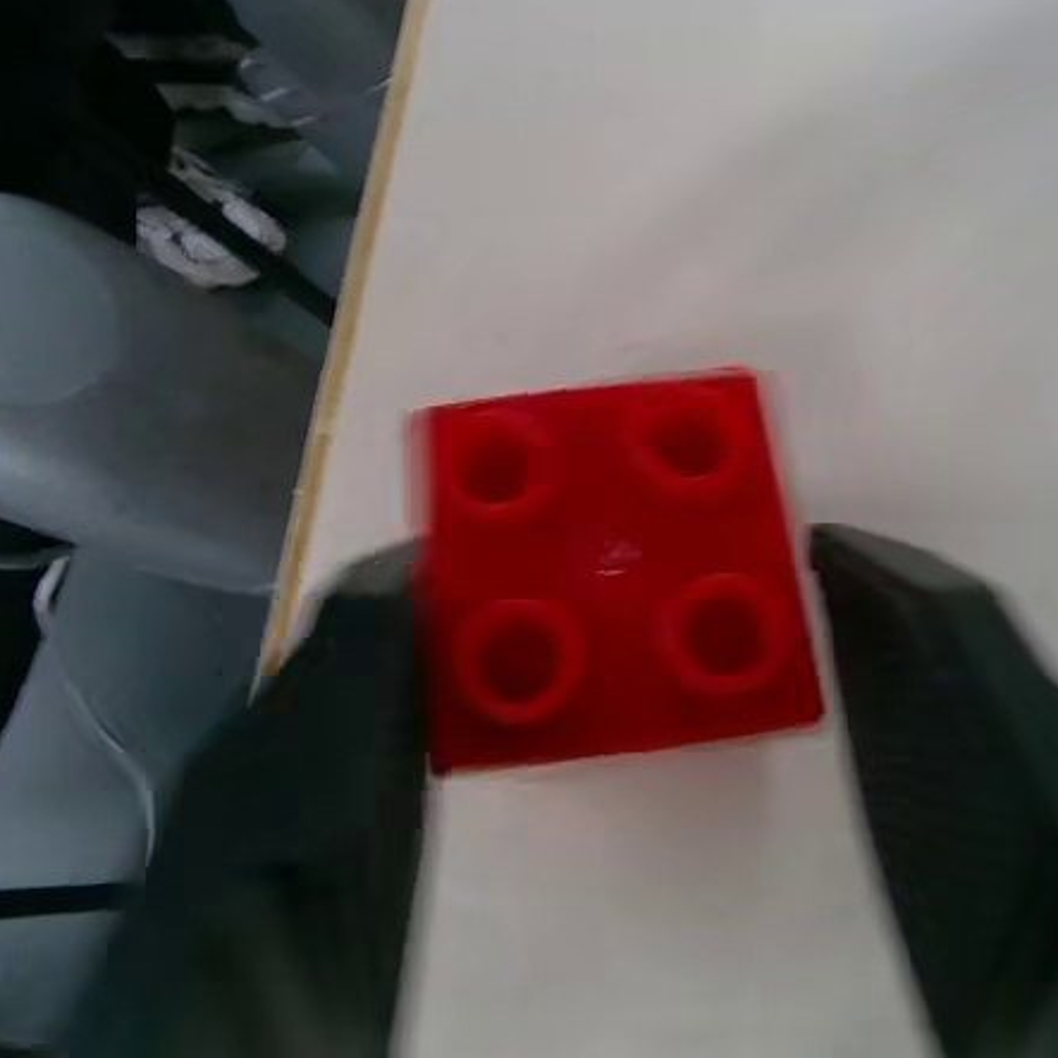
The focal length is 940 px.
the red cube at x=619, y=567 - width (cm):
3.6
